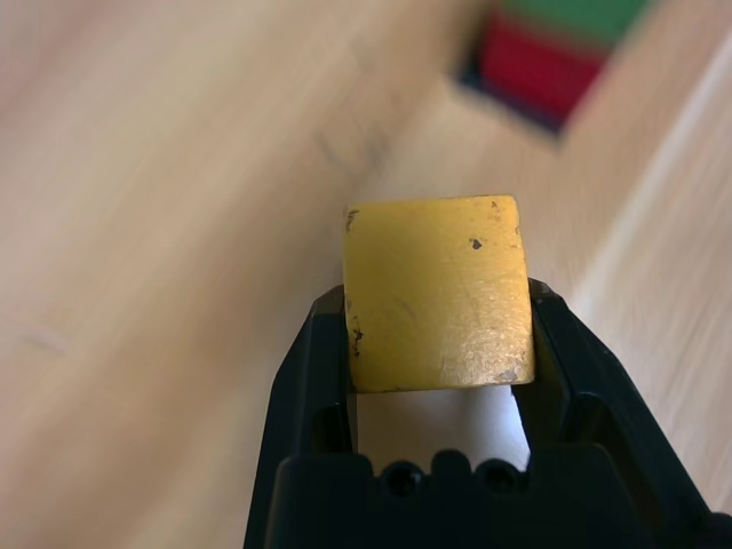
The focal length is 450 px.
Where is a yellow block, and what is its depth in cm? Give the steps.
Location: (438, 308)
Opposite edges: (431, 200), (443, 387)
Size in the image = sqrt((443 - 431)**2 + (387 - 200)**2) = 187 px
Physical size ~ 4.2 cm
Depth = focal length * physical size / size in the image = 450 * 4.2 / 187 = 10.1 cm
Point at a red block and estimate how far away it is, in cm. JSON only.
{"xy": [527, 71], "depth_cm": 16.7}
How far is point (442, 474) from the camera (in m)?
0.061
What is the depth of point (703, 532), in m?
0.062
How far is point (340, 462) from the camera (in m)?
0.064
